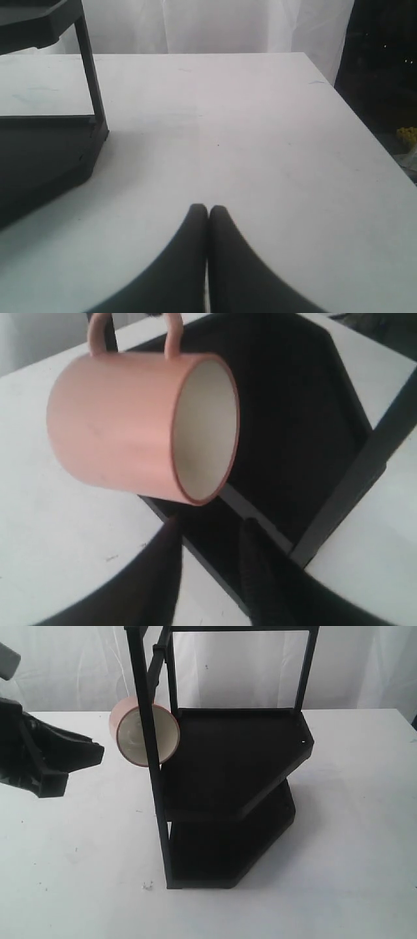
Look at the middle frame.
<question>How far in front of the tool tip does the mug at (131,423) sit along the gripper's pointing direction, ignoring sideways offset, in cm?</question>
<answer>Around 5.4 cm.</answer>
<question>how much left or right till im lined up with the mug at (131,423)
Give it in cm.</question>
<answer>3.9 cm to the left.</answer>
